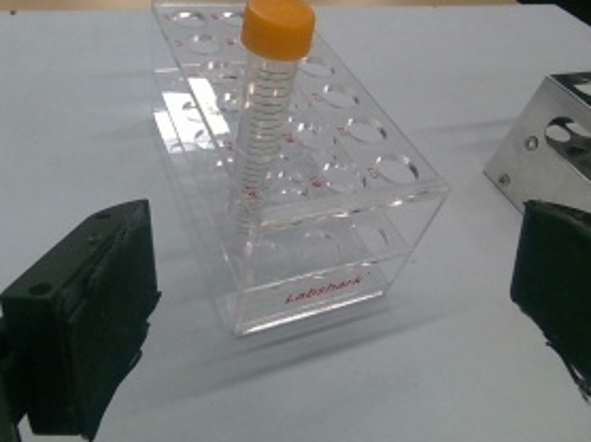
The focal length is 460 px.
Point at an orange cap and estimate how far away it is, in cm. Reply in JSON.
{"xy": [279, 18], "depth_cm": 12.9}
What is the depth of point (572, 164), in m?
0.25
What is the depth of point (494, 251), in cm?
25.5
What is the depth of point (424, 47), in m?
0.41
